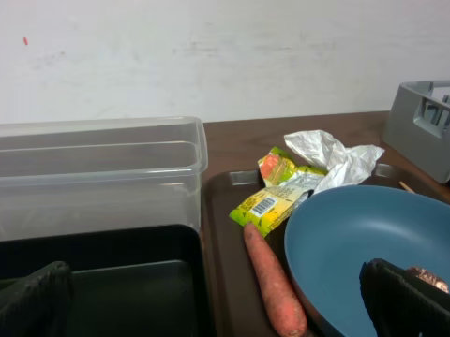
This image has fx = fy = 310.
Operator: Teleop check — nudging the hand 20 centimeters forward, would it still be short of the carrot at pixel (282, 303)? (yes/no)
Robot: No
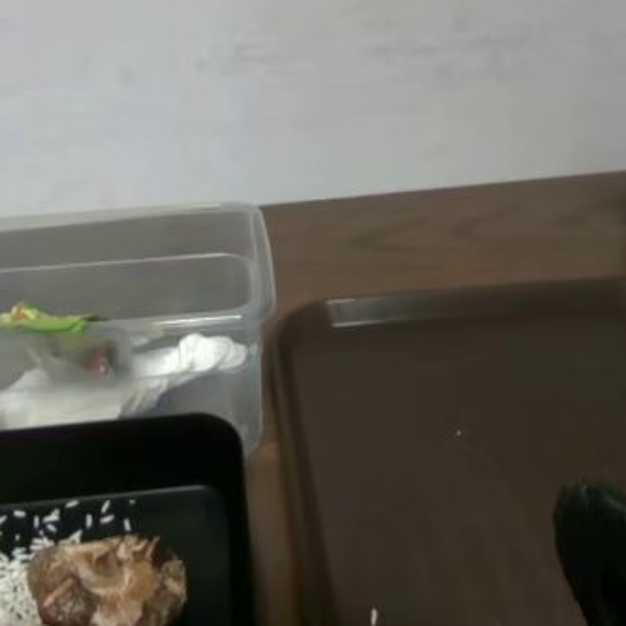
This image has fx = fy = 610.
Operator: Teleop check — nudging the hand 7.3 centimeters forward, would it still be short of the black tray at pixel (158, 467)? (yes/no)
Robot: Yes
